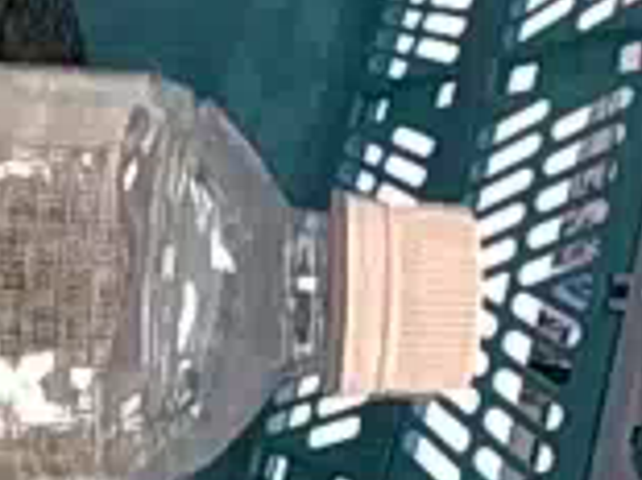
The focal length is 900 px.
Between the point at (569, 93) and the point at (470, 55), the one lying at greater depth is the point at (470, 55).
When the point at (238, 105) and the point at (615, 163) are compared by distance to the camera, the closer is the point at (615, 163).
The point at (507, 105) has a depth from the camera of 34.3 cm.
